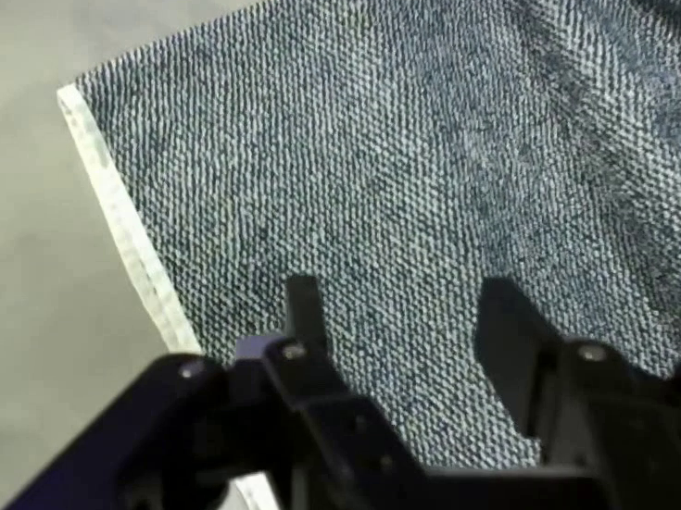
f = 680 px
> distance the towel at pixel column 319, row 148 and the spot at column 195, row 441
In cm, please. Roughly is fine. Digits only.
21
> Looking at this photo, what's the depth of the towel at pixel column 319, row 148 (cm)? Roughly is fine. Digits only.
30
> Could you figure out which of the spot at column 195, row 441 and the spot at column 163, row 234 is farther away?
spot at column 163, row 234
> I'd like to know the distance between the spot at column 163, row 234 and the spot at column 585, row 139. In cm, please. Roughly is fine. Digits only.
19
> How far is the spot at column 135, row 129 from where the picture was taken (cm)? Roughly is fine. Digits only.
29
> Please report the distance between the lens and the spot at column 585, row 139. In cm, please. Roughly is fine. Digits only.
31
> What's the distance from my viewpoint to the spot at column 291, row 65 (cm)? Roughly is fine. Digits only.
31
> distance camera the spot at column 56, row 47
In cm, please. Roughly is fine. Digits only.
31
